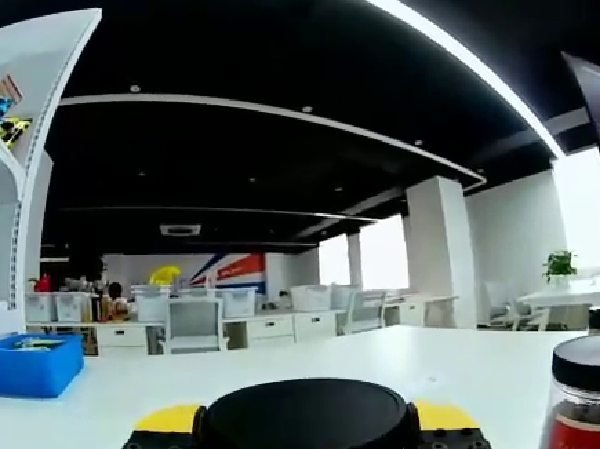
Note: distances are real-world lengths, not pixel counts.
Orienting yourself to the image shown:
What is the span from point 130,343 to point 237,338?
87.2 cm

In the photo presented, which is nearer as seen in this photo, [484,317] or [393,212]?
[484,317]

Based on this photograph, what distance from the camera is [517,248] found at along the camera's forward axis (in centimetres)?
384.4

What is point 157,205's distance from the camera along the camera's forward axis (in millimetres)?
4562

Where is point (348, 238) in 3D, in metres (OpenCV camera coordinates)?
(1.013, 0.295, 6.078)

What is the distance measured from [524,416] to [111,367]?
0.84 m

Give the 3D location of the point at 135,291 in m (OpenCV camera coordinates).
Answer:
(-1.192, 0.443, 1.828)

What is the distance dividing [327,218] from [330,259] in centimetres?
101.7

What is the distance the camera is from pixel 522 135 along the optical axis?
303.1cm

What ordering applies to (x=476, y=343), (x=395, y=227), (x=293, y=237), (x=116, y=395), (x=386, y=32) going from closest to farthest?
1. (x=116, y=395)
2. (x=476, y=343)
3. (x=386, y=32)
4. (x=395, y=227)
5. (x=293, y=237)

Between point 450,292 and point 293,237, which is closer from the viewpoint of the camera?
point 450,292

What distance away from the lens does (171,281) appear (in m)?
2.07

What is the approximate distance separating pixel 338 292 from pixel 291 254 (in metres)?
3.67

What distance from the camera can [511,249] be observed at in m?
3.96

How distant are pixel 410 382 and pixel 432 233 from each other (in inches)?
162.18

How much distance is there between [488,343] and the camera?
58.0 cm

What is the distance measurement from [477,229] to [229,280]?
4895mm

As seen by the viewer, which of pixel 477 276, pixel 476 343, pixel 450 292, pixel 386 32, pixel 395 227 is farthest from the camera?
pixel 395 227

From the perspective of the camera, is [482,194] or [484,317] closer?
[484,317]

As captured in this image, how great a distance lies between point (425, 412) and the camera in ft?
0.26

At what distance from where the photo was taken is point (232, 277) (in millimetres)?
5679

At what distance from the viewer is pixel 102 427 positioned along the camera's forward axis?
0.793 ft

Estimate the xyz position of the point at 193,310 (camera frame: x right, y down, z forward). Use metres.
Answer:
(-0.786, 0.613, 1.974)
